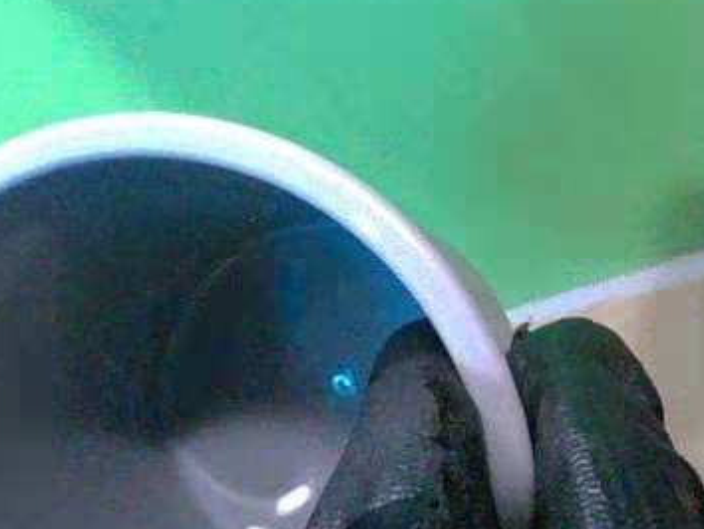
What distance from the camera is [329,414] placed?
14.2 centimetres

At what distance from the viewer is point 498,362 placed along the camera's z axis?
7.3cm

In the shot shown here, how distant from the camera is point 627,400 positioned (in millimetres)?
68

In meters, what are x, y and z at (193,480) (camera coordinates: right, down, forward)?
(-0.027, 0.038, 0.143)

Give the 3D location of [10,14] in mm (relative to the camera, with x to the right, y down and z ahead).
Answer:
(-116, -85, 288)

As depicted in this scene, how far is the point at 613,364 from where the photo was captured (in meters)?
0.072

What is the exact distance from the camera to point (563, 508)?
62 mm

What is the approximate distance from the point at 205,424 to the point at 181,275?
2.8 centimetres

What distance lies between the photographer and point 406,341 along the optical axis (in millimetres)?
80

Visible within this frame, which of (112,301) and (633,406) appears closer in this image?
(633,406)

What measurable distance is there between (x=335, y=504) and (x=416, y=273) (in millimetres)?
22

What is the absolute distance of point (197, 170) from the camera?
0.084 meters

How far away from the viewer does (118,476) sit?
0.436 feet

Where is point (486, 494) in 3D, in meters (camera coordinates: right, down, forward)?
(0.012, 0.020, 0.067)

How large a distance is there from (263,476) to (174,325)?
31 millimetres

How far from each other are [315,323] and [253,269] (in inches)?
0.55

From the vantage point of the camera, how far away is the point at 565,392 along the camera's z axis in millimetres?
70
